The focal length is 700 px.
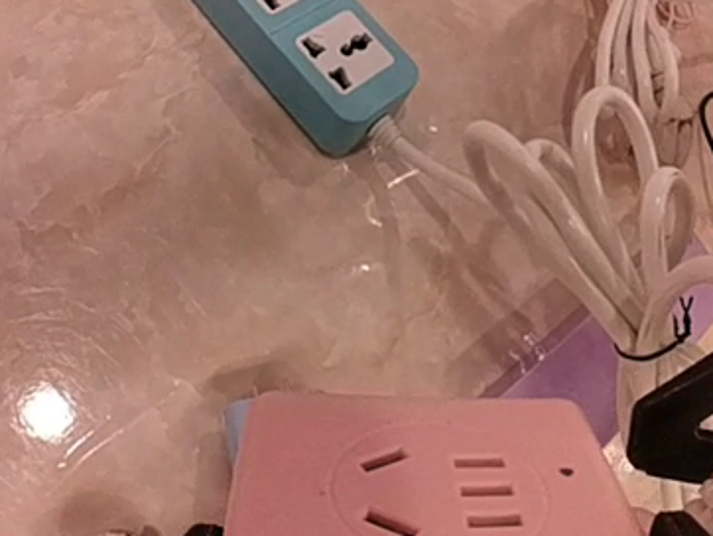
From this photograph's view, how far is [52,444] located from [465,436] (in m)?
0.204

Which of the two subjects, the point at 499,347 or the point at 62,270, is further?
the point at 499,347

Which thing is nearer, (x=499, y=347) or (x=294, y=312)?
(x=294, y=312)

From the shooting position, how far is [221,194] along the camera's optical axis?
0.977ft

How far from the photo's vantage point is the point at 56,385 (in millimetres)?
257

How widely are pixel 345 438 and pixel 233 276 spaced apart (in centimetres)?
19.4

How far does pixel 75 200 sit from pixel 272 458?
21.4 centimetres

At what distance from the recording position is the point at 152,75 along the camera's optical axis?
302 mm

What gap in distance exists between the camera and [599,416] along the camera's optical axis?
0.288m

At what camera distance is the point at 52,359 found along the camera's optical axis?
259 millimetres

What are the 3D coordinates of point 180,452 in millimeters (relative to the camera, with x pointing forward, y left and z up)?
(266, 71, -73)

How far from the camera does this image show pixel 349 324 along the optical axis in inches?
11.83

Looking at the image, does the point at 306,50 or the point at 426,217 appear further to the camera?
the point at 426,217

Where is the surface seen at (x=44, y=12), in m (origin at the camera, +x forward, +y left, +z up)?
(0.292, 0.150, 0.116)

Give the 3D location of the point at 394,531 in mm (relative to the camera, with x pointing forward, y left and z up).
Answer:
(89, -5, -35)

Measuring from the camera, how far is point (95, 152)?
28.5cm

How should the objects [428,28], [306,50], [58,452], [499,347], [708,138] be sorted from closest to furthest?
[58,452] → [306,50] → [499,347] → [428,28] → [708,138]

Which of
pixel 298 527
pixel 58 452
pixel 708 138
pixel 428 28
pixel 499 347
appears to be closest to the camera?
pixel 298 527

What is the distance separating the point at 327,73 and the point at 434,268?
3.96 inches

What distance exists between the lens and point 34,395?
0.253 meters

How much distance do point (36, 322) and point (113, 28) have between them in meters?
0.139

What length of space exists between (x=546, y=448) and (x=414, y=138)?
250 millimetres

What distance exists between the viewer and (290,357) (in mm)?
289
